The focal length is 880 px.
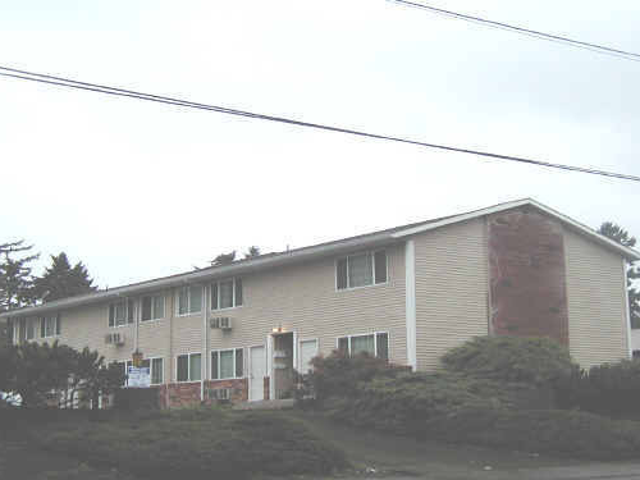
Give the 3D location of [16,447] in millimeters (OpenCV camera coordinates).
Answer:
(-5590, 3814, 16276)

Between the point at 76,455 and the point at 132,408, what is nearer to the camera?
the point at 76,455

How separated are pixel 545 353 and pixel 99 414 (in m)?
12.3

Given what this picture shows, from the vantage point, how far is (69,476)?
518 inches

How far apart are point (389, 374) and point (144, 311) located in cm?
1546

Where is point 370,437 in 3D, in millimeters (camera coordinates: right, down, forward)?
(1158, 4513, 20177)

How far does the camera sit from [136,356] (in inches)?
915

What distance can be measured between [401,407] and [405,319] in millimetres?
4038

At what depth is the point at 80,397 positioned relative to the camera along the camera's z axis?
1934cm

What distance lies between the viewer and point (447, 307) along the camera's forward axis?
25339 mm

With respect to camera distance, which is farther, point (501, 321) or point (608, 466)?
point (501, 321)

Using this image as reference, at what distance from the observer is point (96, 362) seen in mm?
19739

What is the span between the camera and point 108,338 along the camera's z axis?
1453 inches

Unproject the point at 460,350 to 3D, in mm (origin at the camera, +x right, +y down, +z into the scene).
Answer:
(3947, 3100, 24789)

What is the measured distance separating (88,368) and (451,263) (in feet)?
36.9

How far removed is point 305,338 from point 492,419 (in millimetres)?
9540

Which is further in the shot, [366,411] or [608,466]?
[366,411]

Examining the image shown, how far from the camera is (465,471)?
15693 mm

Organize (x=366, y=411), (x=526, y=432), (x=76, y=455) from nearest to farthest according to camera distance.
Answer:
(x=76, y=455), (x=526, y=432), (x=366, y=411)

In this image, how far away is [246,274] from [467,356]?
9531 millimetres

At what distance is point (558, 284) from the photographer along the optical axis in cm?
2769

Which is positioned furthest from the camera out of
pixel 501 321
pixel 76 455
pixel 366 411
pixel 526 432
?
pixel 501 321

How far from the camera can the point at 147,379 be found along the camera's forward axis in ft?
66.4
